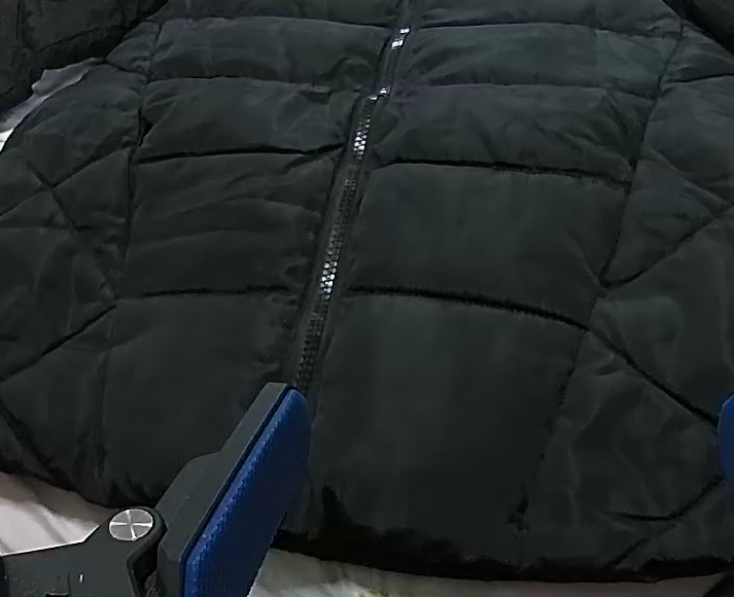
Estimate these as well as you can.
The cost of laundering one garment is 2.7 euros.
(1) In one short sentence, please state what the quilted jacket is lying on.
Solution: The quilted jacket is lying on a pale, whitish surface.
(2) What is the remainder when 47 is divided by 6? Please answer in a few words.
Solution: The remainder is 5.
(3) camera distance: the spot at 98,45 less than the spot at 338,137? Answer yes or no.
Solution: no
(4) Depth estimate for the black quilted hooded jacket at 411,197, please. Measure in centimetres.
Solution: 30.2 centimetres
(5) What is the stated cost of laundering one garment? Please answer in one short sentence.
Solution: The stated cost of laundering one garment is 2.7 euros.
(6) Less than 16 centimetres between the lens and the spot at 224,500? Answer yes or no.
Solution: yes
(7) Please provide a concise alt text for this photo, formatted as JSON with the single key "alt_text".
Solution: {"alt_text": "A dark quilted jacket with a front zip laid out flat, with a gripper jaw in the foreground."}
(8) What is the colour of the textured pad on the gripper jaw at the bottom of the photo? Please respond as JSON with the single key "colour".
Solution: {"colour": "blue"}
